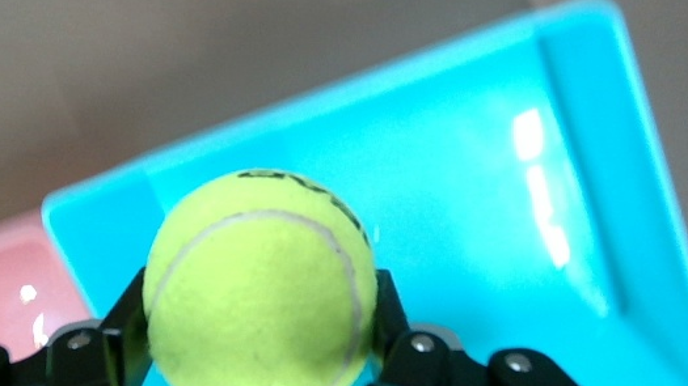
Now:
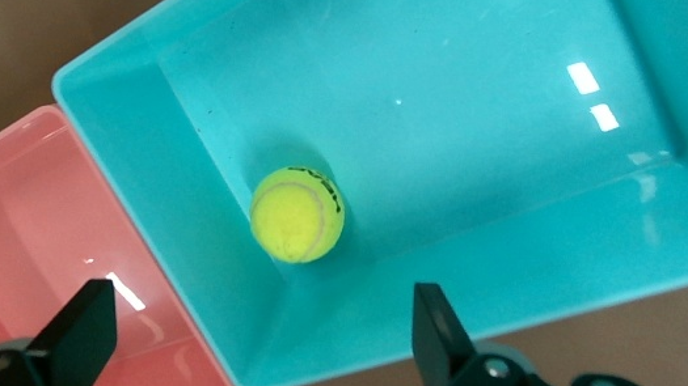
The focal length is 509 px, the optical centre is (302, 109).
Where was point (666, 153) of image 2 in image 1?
[612, 308]
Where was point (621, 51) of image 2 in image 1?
[585, 218]
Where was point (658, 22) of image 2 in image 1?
[622, 213]
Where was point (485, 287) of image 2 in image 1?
out of view
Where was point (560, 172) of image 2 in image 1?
[518, 313]
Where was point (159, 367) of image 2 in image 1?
out of view
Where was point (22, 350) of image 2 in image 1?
on the gripper
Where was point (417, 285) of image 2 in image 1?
on the gripper
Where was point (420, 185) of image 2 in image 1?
hidden
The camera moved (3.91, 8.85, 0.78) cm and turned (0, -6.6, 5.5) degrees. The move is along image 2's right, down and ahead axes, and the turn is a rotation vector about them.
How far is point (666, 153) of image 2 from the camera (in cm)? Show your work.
Match in image 1: (612, 308)
Lens distortion: small
With the camera's turn undone = (612, 308) rotated by (0, 6.6, -5.5) degrees = (719, 289)
Disparity in y = 289 - 153 = 136 px
Pixels from centre = 289 - 109 = 180 px
Depth = (focal length * move down - pixels from centre * move ahead) / disparity = (509 * 8.85 - 180 * 0.78) / 136 = (4504.65 - 140.4) / 136 = 4364.25 / 136 = 32.1 cm
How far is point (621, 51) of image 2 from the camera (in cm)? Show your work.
Match in image 1: (585, 218)
Lens distortion: small
With the camera's turn undone = (585, 218) rotated by (0, 6.6, -5.5) degrees = (678, 194)
Disparity in y = 194 - 51 = 143 px
Pixels from centre = 194 - 109 = 85 px
Depth = (focal length * move down - pixels from centre * move ahead) / disparity = (509 * 8.85 - 85 * 0.78) / 143 = (4504.65 - 66.3) / 143 = 4438.35 / 143 = 31.0 cm
